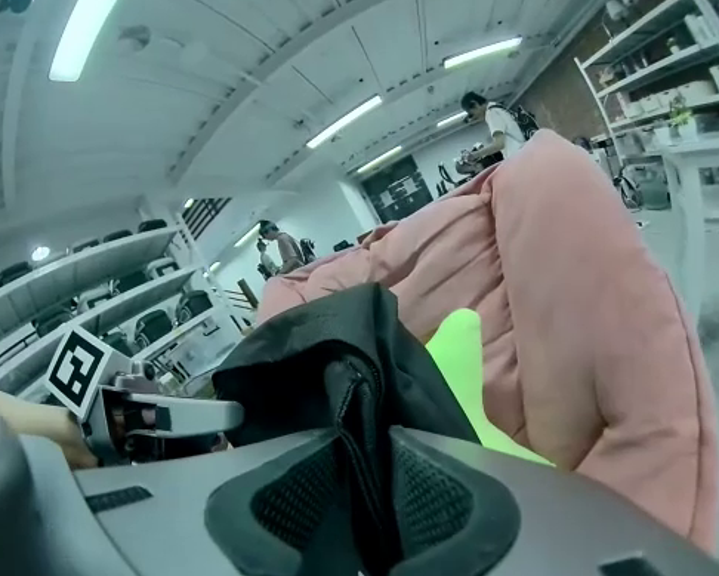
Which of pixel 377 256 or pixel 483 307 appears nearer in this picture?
pixel 483 307

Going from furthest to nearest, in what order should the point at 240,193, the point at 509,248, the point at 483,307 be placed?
the point at 240,193, the point at 483,307, the point at 509,248

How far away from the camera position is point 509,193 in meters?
0.241

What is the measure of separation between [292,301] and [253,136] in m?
3.530

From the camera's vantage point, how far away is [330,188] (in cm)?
488.7

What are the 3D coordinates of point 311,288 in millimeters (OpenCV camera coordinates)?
(-100, -1, 461)

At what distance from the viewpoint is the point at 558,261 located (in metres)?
0.174

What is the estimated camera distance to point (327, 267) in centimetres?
44.5

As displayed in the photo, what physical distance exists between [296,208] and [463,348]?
18.140ft

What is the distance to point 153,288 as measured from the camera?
1460mm

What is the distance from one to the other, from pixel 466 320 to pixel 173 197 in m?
3.588

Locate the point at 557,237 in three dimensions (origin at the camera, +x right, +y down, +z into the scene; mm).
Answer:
(191, -55, 176)

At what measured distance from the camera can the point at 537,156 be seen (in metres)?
0.205

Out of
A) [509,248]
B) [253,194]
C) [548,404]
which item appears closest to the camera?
[548,404]

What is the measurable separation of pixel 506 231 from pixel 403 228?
15.4cm

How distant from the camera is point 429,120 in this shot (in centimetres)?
451.2

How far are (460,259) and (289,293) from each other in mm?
368

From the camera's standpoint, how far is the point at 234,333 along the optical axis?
2064mm

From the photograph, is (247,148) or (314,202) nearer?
(247,148)

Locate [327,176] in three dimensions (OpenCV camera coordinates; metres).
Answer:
(-0.703, -2.500, 4.813)

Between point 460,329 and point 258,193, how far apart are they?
15.852 feet

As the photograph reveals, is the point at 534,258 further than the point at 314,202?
No

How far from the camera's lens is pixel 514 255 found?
237 mm
